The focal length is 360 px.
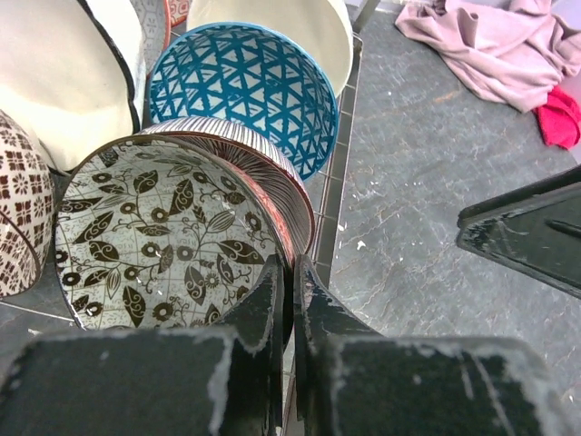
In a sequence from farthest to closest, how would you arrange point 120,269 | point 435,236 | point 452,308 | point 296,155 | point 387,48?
1. point 387,48
2. point 435,236
3. point 452,308
4. point 296,155
5. point 120,269

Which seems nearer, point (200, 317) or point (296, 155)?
point (200, 317)

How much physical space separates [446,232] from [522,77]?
354 mm

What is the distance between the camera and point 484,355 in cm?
3.3

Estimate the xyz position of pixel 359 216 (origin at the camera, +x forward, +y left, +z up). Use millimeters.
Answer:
(346, -62, 1)

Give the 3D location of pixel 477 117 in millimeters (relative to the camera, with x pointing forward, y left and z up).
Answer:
(517, -266, 146)

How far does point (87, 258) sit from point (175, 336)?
0.525ft

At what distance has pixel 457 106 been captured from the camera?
0.507 m

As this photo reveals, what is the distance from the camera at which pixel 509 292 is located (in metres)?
0.389

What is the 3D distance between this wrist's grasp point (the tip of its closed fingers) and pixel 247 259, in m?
0.033

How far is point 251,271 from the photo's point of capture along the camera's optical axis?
0.574ft

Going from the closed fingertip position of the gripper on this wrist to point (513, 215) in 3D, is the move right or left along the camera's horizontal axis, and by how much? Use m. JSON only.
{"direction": "right", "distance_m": 0.094}

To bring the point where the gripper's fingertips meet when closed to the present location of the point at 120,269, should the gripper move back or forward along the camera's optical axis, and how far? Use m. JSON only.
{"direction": "forward", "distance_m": 0.028}

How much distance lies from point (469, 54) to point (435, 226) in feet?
1.024

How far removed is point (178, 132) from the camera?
13.5 centimetres

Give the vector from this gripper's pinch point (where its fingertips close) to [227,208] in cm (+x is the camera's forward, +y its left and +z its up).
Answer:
(2.1, 3.1, 2.3)

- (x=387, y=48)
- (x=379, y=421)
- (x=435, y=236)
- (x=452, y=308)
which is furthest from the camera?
(x=387, y=48)

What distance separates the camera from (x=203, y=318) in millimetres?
183

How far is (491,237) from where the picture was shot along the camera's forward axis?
0.153 metres

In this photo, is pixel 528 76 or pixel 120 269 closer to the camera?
pixel 120 269

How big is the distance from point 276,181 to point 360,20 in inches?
16.92

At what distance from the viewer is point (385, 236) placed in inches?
13.72

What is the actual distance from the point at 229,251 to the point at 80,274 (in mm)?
70

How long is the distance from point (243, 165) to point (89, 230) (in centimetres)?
8.4

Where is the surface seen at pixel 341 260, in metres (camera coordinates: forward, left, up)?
(0.316, -0.041, -0.038)

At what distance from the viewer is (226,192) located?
0.165 metres
